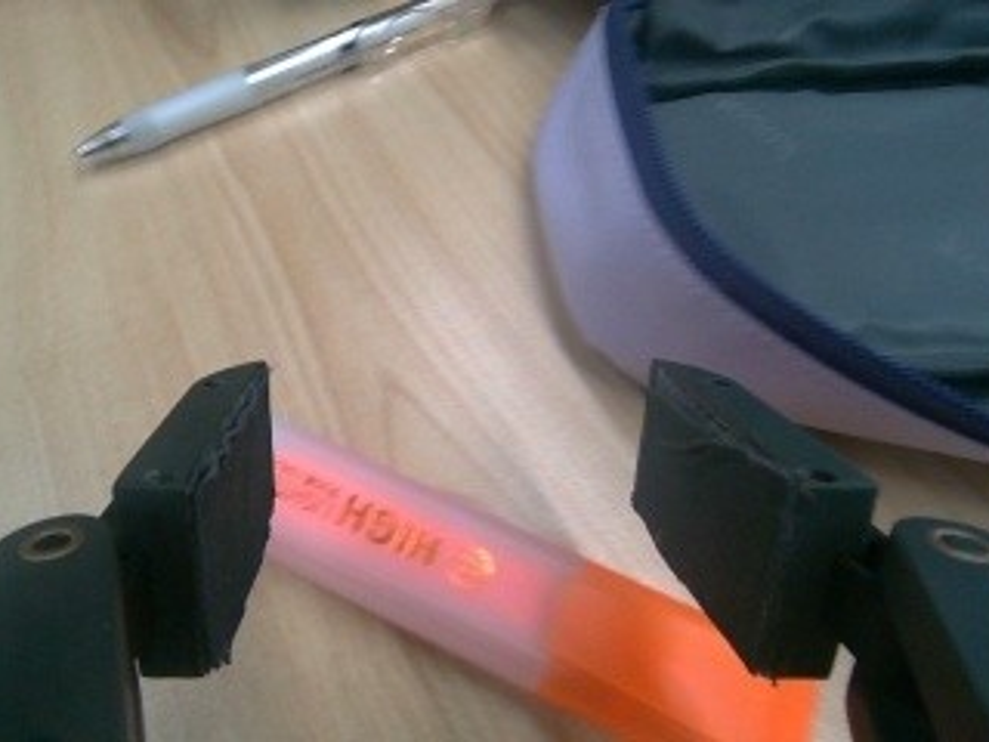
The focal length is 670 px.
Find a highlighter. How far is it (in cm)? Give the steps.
Pixel: (591, 641)
Edge pixels: (498, 676), (556, 547)
Size in the image = √((556 − 498)² + (676 − 547)²) = 141 px
Physical size ≈ 2.3 cm
Depth = focal length × physical size ÷ size in the image = 670 × 2.3 ÷ 141 = 10.9 cm
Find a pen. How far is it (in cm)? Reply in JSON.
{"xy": [208, 100], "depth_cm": 19.4}
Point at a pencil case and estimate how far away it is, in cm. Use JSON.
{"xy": [795, 153], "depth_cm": 16.9}
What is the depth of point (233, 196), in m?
0.183
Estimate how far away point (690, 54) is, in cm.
18.7
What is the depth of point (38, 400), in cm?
15.2
